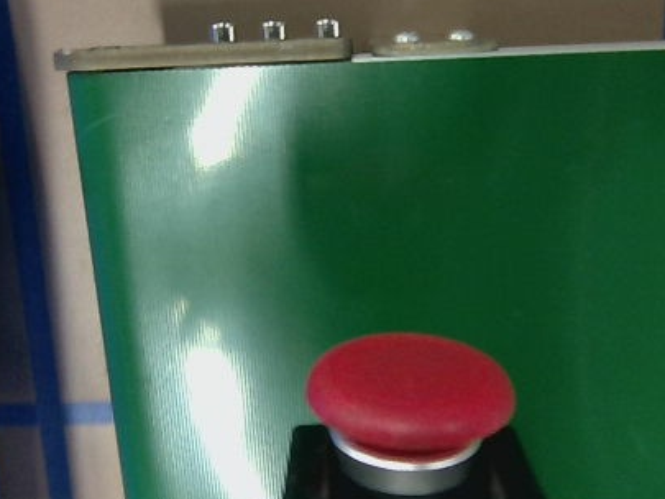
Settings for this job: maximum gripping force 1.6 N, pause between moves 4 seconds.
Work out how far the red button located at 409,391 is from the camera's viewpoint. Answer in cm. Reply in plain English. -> From the viewpoint of this photo, the red button located at 409,391 is 14.6 centimetres away.
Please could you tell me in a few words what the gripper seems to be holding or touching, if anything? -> Nothing that can be seen.
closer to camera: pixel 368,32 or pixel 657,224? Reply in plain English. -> Measured from the camera, the closer of pixel 368,32 and pixel 657,224 is pixel 657,224.
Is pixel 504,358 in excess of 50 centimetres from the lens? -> No
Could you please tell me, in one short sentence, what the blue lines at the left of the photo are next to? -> The blue lines are next to the large green panel.
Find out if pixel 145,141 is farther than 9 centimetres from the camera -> Yes
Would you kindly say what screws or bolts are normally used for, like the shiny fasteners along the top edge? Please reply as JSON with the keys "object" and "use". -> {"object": "screws or bolts", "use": "fastening parts together"}
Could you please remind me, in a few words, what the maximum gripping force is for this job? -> 1.6 N
